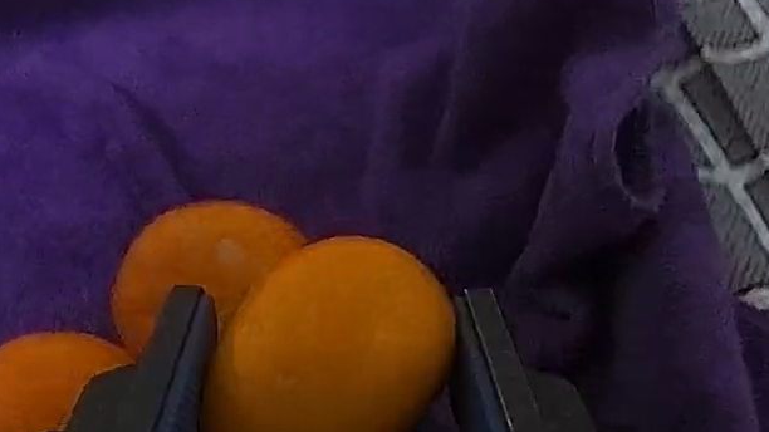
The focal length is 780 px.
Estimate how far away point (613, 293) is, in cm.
13.9
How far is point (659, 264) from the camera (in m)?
0.128
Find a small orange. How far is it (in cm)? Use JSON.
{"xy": [27, 384], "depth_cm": 11.5}
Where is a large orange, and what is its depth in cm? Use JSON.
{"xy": [341, 344], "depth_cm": 9.9}
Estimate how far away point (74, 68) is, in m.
0.241
